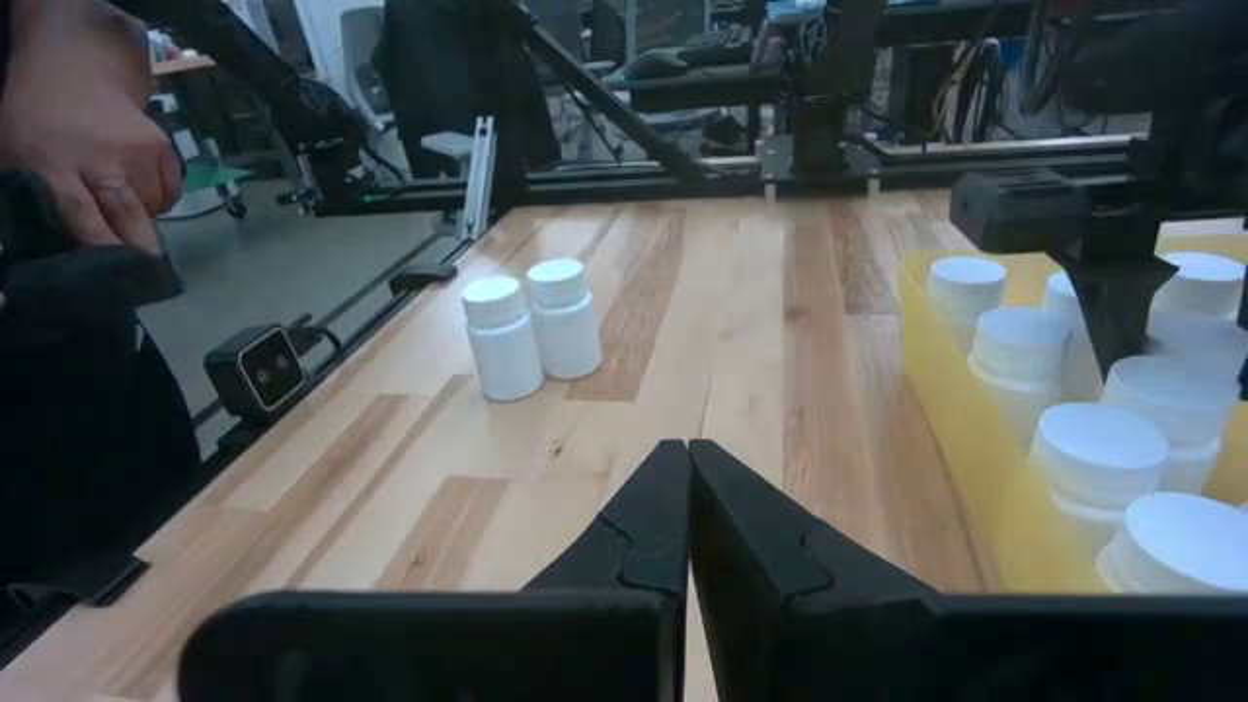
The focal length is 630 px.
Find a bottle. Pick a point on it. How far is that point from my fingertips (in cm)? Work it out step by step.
Where the fingertips would meet: at (691, 462), depth ~ 10.9 cm
Bottle: at (500, 320), depth ~ 37.3 cm
Forward = object depth - fingertip depth = 37.3 - 10.9 = 26.4 cm
Right of the fingertips ~ -8.7 cm
Down from the fingertips ~ -3.9 cm
Total distance = sqrt(forward**2 + right**2 + down**2) = sqrt(26.4**2 + (-8.7)**2 + (-3.9)**2) = 28.1 cm
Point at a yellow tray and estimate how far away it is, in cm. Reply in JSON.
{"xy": [1016, 519], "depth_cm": 22.2}
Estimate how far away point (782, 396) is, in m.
0.374
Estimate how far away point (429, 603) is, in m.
0.035
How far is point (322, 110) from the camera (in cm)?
74.6
